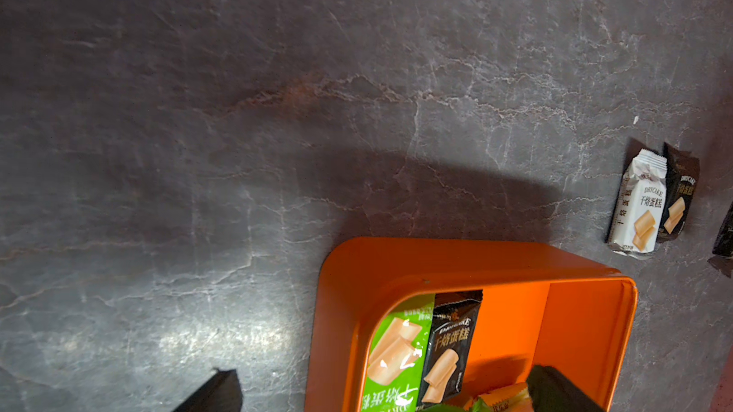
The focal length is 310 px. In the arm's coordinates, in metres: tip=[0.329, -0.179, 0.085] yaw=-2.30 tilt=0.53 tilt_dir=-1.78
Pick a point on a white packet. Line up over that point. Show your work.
White packet: pixel (638, 213)
Where the gripper would land: (361, 346)
Gap right in the image ≈ 0.263 m
Gap up in the image ≈ 0.011 m
Image right, in the arm's axes = (cos(yaw), sin(yaw)) = (cos(-2.30), sin(-2.30)) = (-0.666, -0.746)
Image up, in the arm's axes = (-sin(yaw), cos(yaw)) = (0.746, -0.666)
Move = gap right × image right + gap up × image up = 0.263 × (-0.666, -0.746) + 0.011 × (0.746, -0.666) = (-0.167, -0.204) m
New position = tip + move = (0.329, -0.179) + (-0.167, -0.204) = (0.162, -0.383) m
Distance to move = √((-0.167)² + (-0.204)²) = 0.264 m
Lined up to begin with (within 0.02 m)? 0.264 ≥ 0.02, so no
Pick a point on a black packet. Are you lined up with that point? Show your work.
Black packet: pixel (683, 166)
Where the gripper would land: (361, 346)
Gap right in the image ≈ 0.336 m
Gap up in the image ≈ 0.046 m
Image right, in the arm's axes = (cos(yaw), sin(yaw)) = (cos(-2.30), sin(-2.30)) = (-0.666, -0.746)
Image up, in the arm's axes = (-sin(yaw), cos(yaw)) = (0.746, -0.666)
Move = gap right × image right + gap up × image up = 0.336 × (-0.666, -0.746) + 0.046 × (0.746, -0.666) = (-0.189, -0.281) m
New position = tip + move = (0.329, -0.179) + (-0.189, -0.281) = (0.140, -0.460) m
Distance to move = √((-0.189)² + (-0.281)²) = 0.339 m
Lined up (within 0.02 m)? 0.339 ≥ 0.02, so no
